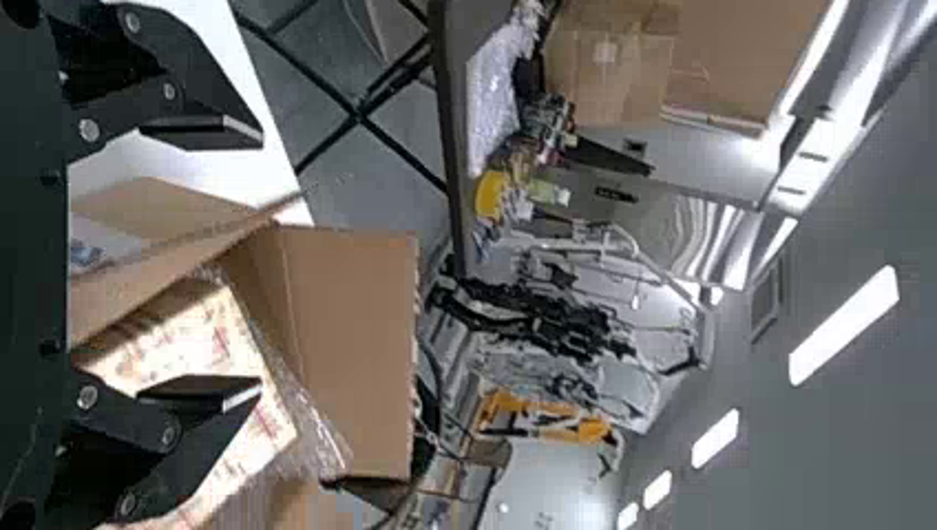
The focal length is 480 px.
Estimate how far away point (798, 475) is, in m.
3.323
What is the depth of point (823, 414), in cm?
323.6
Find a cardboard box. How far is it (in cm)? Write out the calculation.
Position in the image: (611, 40)
Endpoints: (546, 62), (670, 62)
Apparent size = 670 - 546 = 124 px
True size ≈ 31.4 cm
Depth = focal length * true size / apparent size = 480 * 31.4 / 124 = 121.5 cm
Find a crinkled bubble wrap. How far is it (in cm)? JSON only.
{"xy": [493, 107], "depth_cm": 100.6}
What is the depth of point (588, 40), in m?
1.204
